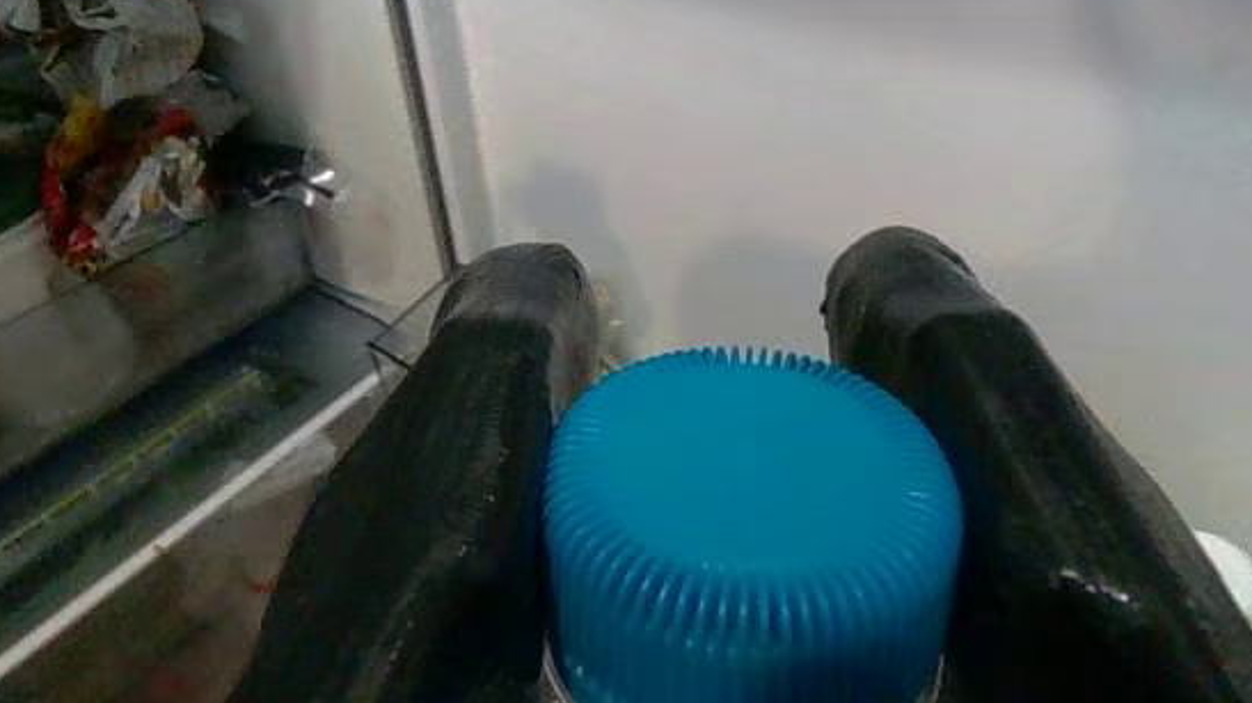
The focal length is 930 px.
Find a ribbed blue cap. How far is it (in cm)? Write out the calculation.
Pixel: (754, 511)
Edge pixels: (551, 558), (956, 566)
Apparent size = sqrt((956 - 551)**2 + (566 - 558)**2) = 405 px
True size ~ 2.7 cm
Depth = focal length * true size / apparent size = 930 * 2.7 / 405 = 6.2 cm
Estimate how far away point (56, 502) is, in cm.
60.3
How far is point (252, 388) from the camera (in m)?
0.693
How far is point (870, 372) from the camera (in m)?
0.086
